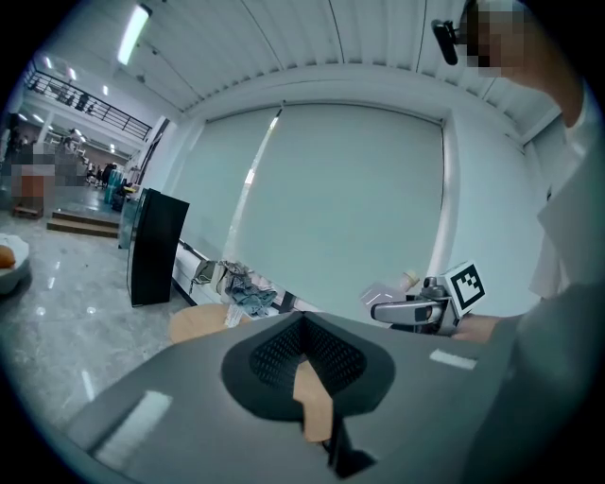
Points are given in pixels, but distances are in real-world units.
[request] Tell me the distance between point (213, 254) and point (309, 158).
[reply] About 1440 millimetres
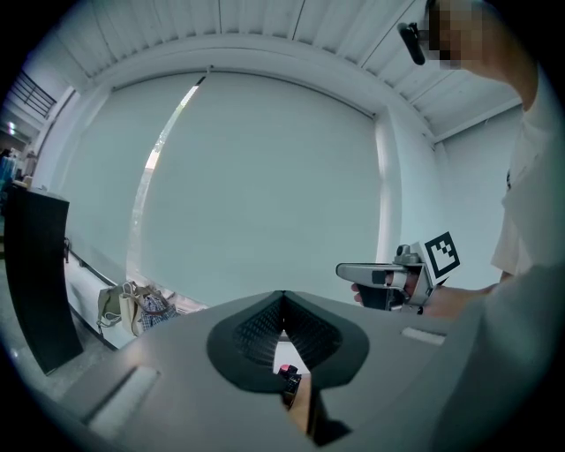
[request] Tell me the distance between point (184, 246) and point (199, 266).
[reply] About 153 millimetres
